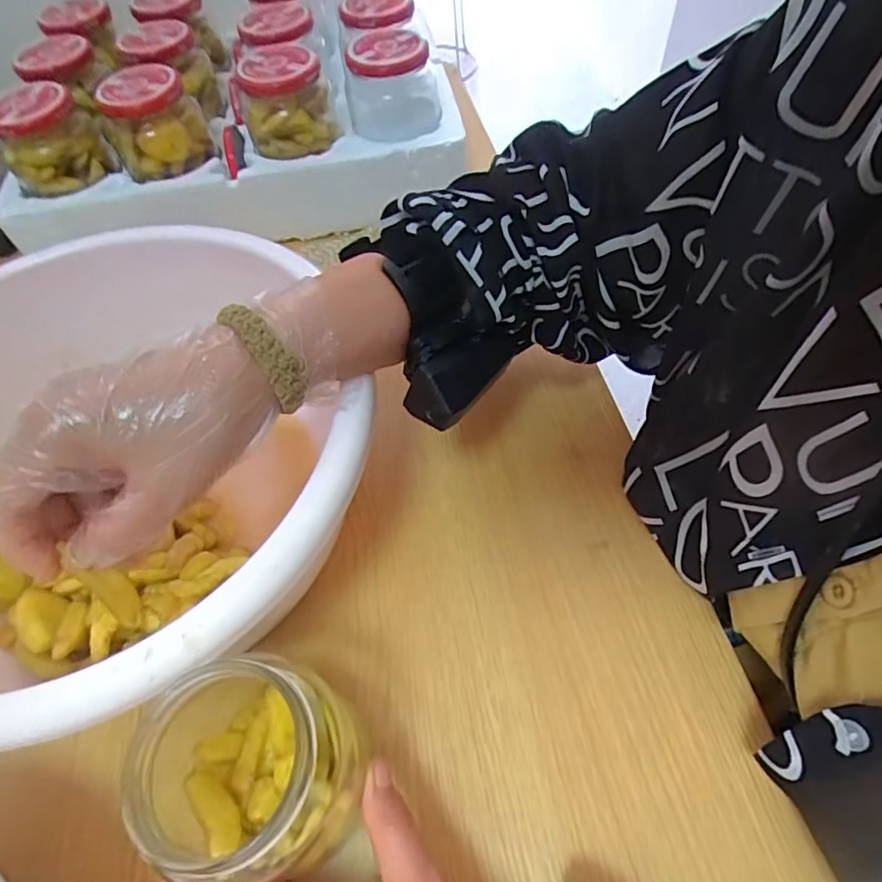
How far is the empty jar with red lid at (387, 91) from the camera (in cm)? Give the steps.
Edge pixels: (391, 27), (391, 142)
Physical size ~ 10.3 cm
Apparent size = 142 - 27 = 115 px
Focal length ~ 560 px
Depth = focal length * physical size / apparent size = 560 * 10.3 / 115 = 50.2 cm
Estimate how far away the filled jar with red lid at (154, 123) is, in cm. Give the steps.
Edge pixels: (125, 67), (179, 176)
Physical size ~ 10.6 cm
Apparent size = sqrt((179 - 125)**2 + (176 - 67)**2) = 122 px
Depth = focal length * physical size / apparent size = 560 * 10.6 / 122 = 48.7 cm
